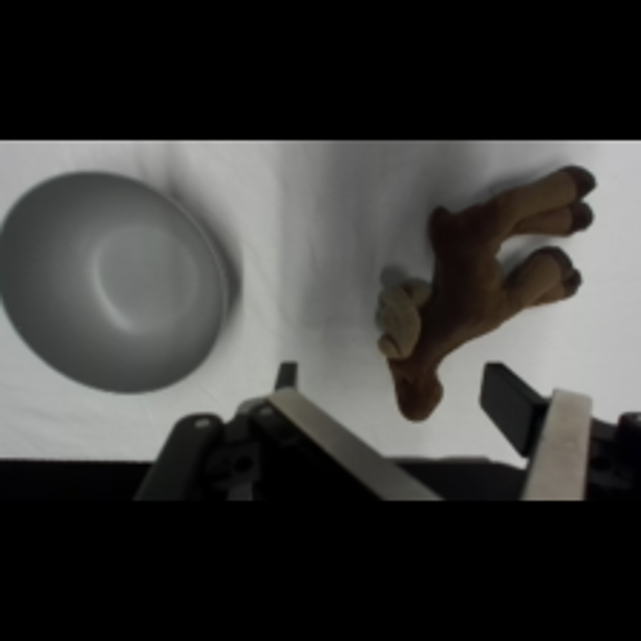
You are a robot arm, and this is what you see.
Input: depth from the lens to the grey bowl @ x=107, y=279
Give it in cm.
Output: 31.5 centimetres.
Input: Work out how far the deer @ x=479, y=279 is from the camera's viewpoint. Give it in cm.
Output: 27.4 centimetres.
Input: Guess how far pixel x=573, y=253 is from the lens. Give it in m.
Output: 0.311 metres.
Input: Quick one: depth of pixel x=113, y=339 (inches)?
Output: 12.6 inches.
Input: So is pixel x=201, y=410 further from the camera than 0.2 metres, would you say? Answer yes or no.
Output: Yes.
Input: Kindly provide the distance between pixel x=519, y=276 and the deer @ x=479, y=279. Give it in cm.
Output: 3.9 centimetres.
